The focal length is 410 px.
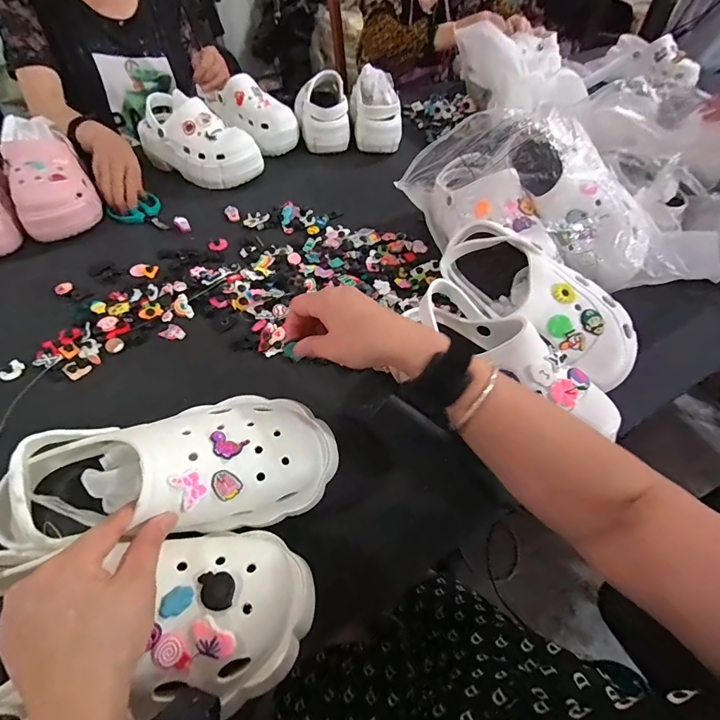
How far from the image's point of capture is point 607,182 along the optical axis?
542 millimetres

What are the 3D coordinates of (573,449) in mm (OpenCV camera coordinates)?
(166, 69, 318)

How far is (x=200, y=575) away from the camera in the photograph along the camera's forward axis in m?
0.29

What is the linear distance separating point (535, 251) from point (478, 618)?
1.488 ft

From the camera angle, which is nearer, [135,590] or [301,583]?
[135,590]

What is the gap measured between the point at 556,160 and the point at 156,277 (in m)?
0.58

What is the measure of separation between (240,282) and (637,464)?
1.679 feet

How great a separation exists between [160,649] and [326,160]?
2.900ft

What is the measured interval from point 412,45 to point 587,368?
99.8cm

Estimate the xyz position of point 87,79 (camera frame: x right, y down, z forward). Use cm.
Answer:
(-56.1, -57.7, 84.0)

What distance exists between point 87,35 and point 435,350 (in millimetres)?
1010

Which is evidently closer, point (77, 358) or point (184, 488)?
point (184, 488)

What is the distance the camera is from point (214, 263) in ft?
2.07

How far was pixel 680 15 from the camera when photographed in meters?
1.61

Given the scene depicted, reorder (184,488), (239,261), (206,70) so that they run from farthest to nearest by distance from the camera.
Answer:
(206,70), (239,261), (184,488)

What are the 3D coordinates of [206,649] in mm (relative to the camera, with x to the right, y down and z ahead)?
(-102, 193, 275)

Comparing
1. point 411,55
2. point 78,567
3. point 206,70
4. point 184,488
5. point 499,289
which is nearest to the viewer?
point 78,567

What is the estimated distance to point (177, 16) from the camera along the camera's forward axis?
0.93m

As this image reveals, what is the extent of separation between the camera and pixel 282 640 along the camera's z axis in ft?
0.98

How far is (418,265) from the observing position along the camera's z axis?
0.63 meters

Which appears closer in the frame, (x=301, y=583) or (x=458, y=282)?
(x=301, y=583)

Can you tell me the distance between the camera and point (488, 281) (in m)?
0.49

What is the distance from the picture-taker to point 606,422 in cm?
39.3
